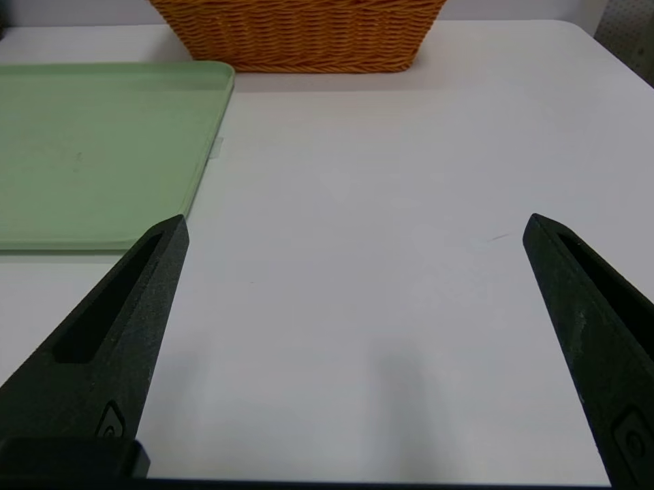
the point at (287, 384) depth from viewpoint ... 8.1in
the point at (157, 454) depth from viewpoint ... 7.2in
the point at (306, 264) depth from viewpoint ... 10.3in
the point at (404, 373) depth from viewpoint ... 8.3in
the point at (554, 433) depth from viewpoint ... 7.5in
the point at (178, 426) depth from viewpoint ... 7.5in
